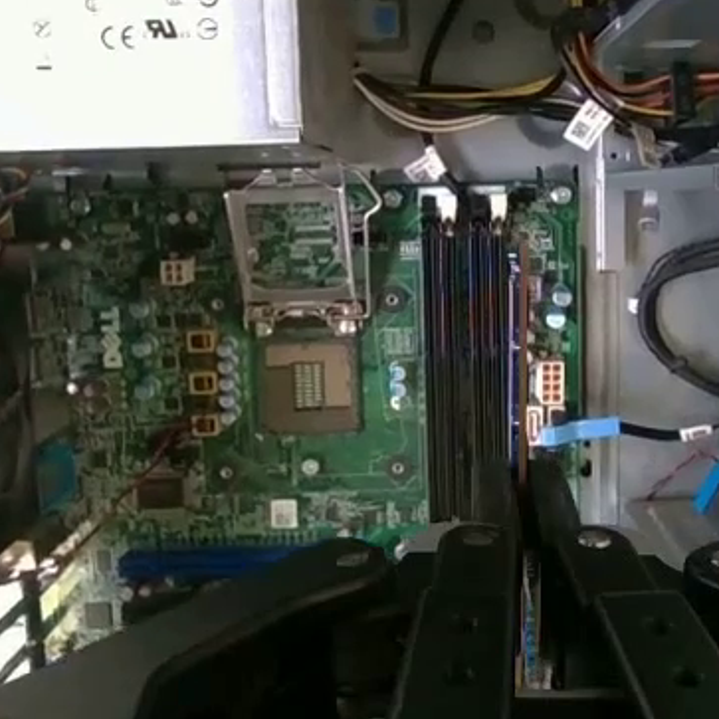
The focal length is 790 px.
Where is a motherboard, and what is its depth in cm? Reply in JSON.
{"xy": [294, 361], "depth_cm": 33.6}
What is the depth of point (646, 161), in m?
0.297
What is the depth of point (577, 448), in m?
0.348
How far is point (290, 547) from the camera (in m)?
0.347
